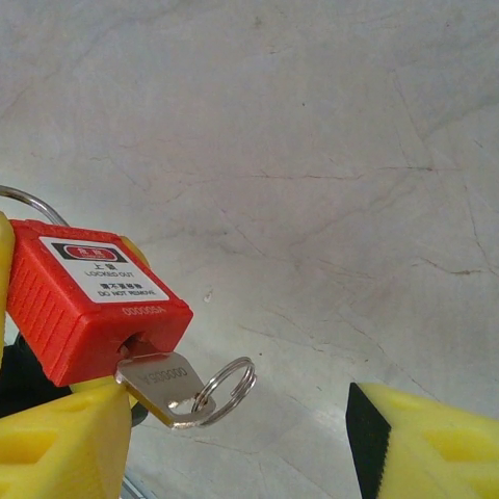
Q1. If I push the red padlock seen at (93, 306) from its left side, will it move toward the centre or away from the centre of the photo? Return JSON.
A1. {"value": "toward the centre"}

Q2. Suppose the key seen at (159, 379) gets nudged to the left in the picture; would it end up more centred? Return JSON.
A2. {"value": "no"}

